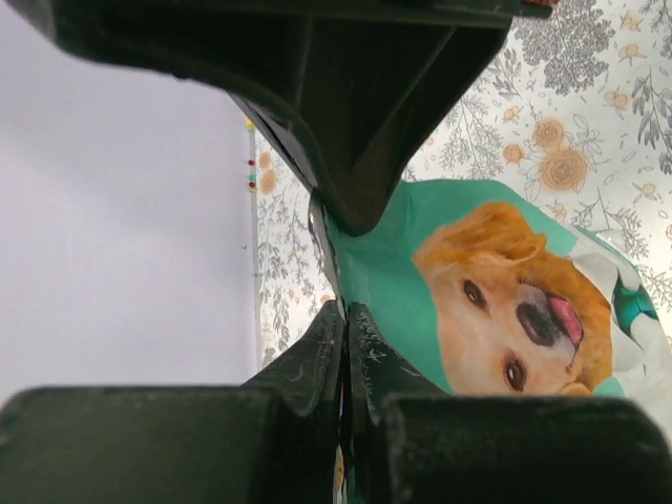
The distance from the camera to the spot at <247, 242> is 76.1 centimeters.
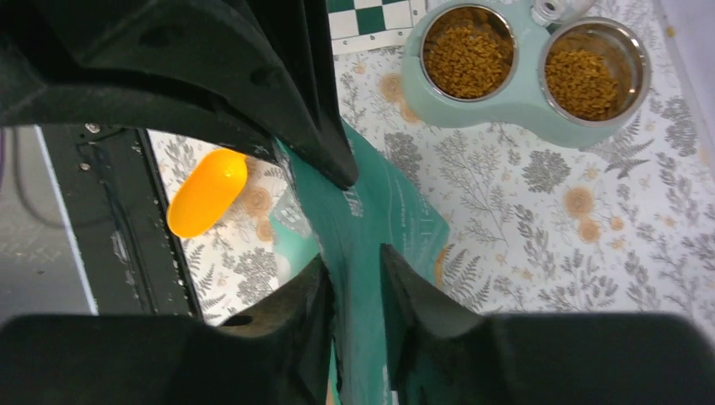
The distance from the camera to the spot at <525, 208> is 48.2 centimeters.
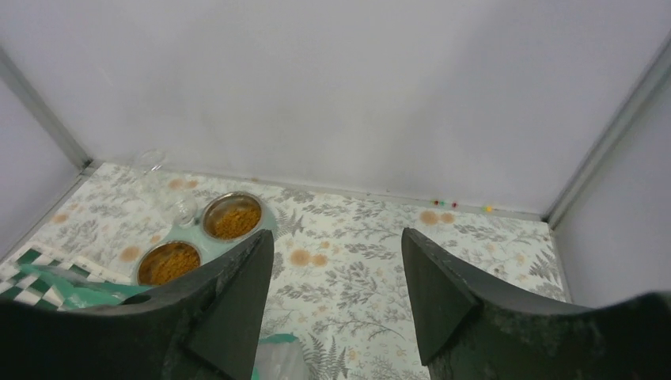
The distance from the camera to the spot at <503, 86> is 56.6 centimeters.
